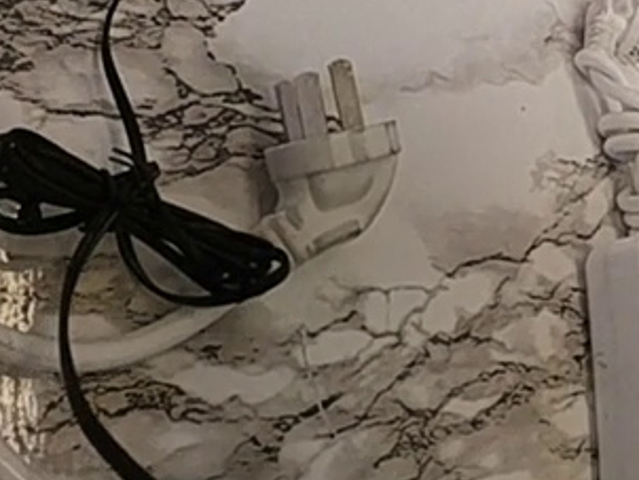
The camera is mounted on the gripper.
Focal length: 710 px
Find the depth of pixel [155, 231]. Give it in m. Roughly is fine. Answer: Maybe 0.16 metres.
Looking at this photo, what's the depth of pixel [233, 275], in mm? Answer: It's roughly 161 millimetres from the lens.
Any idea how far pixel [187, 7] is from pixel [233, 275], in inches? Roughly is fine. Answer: Looks like 3 inches.
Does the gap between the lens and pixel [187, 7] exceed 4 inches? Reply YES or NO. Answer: YES
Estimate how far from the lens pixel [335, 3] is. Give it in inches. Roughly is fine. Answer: Depth: 9 inches.
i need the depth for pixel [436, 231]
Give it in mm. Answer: Its depth is about 218 millimetres.
